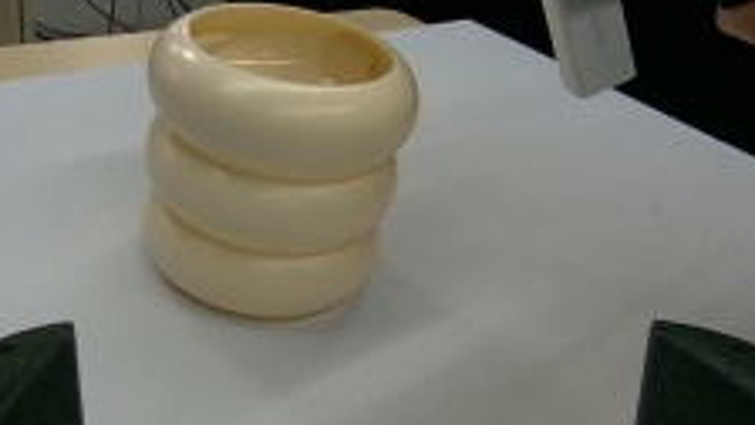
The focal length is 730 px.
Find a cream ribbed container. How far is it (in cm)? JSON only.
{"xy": [281, 86], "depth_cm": 25.0}
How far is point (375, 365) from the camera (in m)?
0.299
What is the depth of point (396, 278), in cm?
35.0
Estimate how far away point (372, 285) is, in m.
0.343
